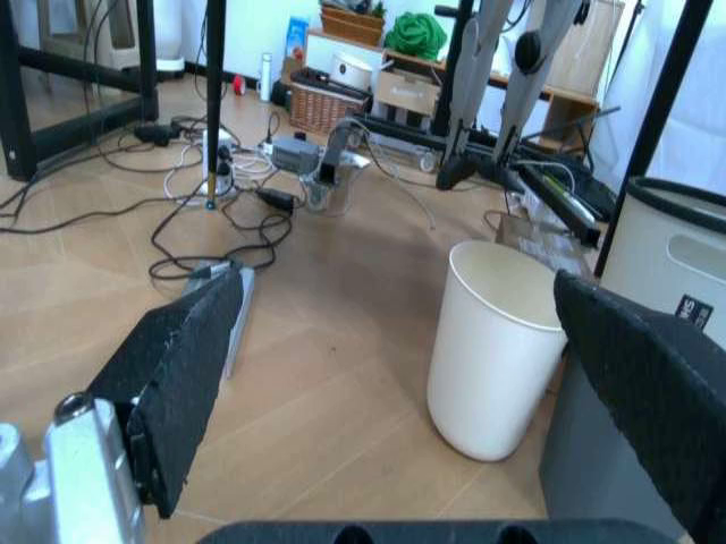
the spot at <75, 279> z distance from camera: 0.823m
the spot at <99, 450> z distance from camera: 0.061m
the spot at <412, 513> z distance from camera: 0.584m
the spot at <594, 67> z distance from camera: 2.147m
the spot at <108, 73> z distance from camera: 1.632m
